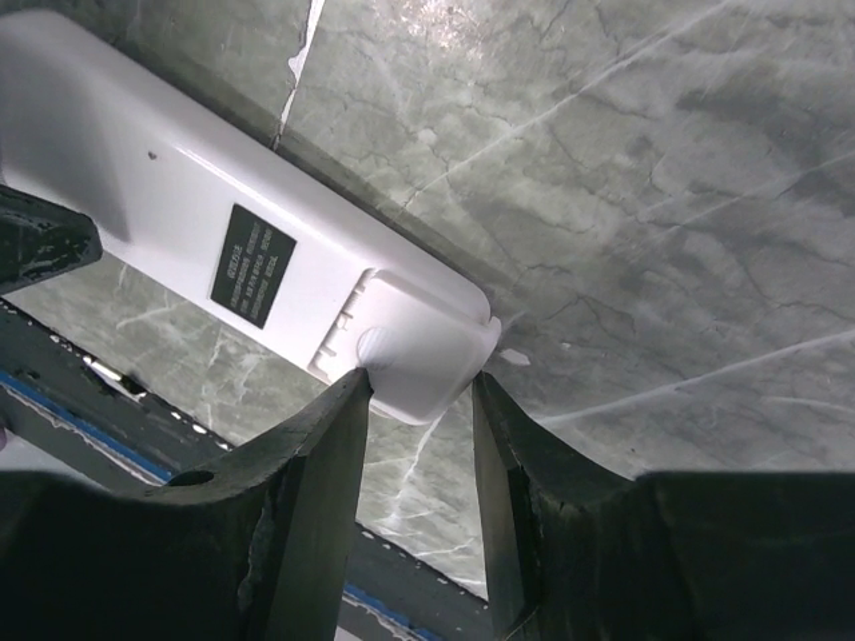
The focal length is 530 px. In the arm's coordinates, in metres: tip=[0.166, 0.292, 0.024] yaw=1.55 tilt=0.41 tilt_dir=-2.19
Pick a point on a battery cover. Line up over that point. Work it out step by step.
Battery cover: pixel (408, 321)
Going straight down, the gripper lands at: (418, 383)
Offset right in the image ≈ -0.001 m
Offset up in the image ≈ 0.026 m
Image right, in the arm's axes = (cos(yaw), sin(yaw)) = (cos(1.55), sin(1.55)) = (0.021, 1.000)
Image up, in the arm's axes = (-sin(yaw), cos(yaw)) = (-1.000, 0.021)
Move = offset right × image right + offset up × image up = -0.001 × (0.021, 1.000) + 0.026 × (-1.000, 0.021) = (-0.026, 0.000) m
Goal = tip + move = (0.166, 0.292) + (-0.026, 0.000) = (0.140, 0.292) m
Length of the move = √((-0.026)² + 0.000²) = 0.026 m
Lined up already (within 0.02 m)? 0.026 ≥ 0.02, so no
